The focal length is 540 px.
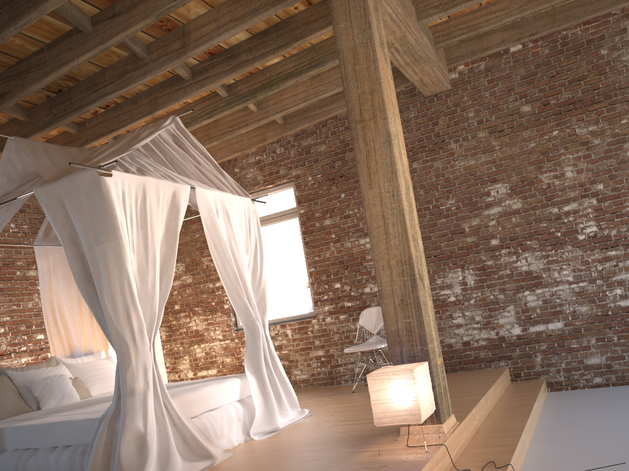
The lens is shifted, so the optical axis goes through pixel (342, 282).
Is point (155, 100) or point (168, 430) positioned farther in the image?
point (155, 100)

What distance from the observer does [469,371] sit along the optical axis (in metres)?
6.06

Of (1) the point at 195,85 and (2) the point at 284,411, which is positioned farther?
(1) the point at 195,85

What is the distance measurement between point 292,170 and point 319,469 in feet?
14.9

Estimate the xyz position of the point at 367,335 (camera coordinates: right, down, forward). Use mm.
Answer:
(303, 629, 6364)

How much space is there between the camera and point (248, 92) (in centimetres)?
575

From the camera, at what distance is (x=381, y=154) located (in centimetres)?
366

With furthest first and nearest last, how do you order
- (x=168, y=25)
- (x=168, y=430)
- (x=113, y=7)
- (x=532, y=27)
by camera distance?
(x=532, y=27), (x=168, y=25), (x=113, y=7), (x=168, y=430)

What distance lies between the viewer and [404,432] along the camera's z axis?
3.62 meters

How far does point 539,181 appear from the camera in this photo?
5.71 m

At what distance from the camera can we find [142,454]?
3360 millimetres

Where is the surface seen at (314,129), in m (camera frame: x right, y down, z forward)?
(-0.34, -1.93, 6.81)

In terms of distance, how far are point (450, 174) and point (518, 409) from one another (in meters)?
2.77

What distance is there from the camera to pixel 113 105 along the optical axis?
5749 mm

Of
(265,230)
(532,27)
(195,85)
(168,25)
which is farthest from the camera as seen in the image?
(265,230)

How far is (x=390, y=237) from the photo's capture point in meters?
3.64

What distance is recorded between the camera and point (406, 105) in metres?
6.30

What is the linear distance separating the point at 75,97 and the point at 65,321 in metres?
2.23

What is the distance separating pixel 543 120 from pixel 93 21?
433 cm

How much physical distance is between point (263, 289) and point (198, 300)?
298 cm

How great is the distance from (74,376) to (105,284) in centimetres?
233

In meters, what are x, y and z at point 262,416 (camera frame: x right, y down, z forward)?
(-0.66, 1.13, 4.55)

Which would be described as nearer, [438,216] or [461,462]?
[461,462]
